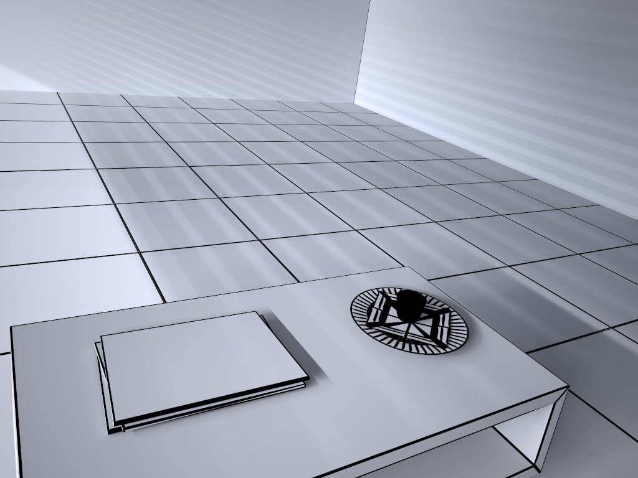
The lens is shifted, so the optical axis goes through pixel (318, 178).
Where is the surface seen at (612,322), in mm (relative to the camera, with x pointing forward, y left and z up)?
(2524, -1350, -666)

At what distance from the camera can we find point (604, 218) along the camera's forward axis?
13.1 ft

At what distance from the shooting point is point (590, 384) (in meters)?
2.04

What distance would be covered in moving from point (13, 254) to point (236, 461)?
70.2 inches

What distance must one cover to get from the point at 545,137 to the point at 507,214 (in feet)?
4.26

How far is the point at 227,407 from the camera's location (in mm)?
1134

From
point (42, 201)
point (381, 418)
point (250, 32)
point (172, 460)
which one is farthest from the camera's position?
point (250, 32)

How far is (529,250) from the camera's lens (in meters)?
3.22

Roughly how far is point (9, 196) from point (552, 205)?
11.9 ft

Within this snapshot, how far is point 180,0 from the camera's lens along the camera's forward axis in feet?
18.7

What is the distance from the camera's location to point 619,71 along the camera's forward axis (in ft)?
13.6

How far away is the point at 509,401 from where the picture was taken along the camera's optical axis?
1.28 metres

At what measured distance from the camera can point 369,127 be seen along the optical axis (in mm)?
5927

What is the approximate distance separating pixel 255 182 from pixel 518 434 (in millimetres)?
2503

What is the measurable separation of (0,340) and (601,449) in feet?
6.47

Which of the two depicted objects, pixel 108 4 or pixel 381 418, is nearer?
pixel 381 418

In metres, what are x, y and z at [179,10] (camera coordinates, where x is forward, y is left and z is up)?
(5.75, 1.46, 1.75)

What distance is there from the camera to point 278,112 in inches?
236

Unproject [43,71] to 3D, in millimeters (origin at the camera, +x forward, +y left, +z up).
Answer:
(5307, 2664, 1032)

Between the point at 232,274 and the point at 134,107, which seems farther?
the point at 134,107

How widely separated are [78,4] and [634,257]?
512 cm

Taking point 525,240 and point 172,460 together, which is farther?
point 525,240

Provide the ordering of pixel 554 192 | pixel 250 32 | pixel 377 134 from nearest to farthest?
pixel 554 192 < pixel 377 134 < pixel 250 32
